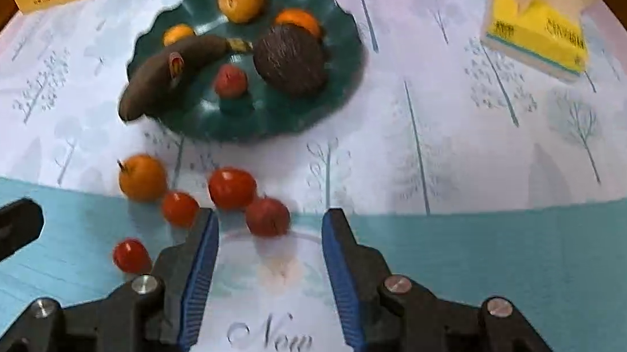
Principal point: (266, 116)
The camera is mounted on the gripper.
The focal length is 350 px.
> Hey, could you tell me where the avocado sits relative to the gripper camera? Give me x, y, z in cm, with the axes defined as x right, y down, z forward.
(1.6, -5.4, 28.7)
> Could you estimate the x, y, z coordinates of the lychee relative to the camera? I'd like them in cm, and the axes are x right, y down, z forward.
(-0.1, 6.2, 23.4)
> Estimate where the yellow tissue pack is relative to the camera in 3D, returning x, y, z in cm with axes x right, y down, z forward.
(29.0, -10.3, 28.8)
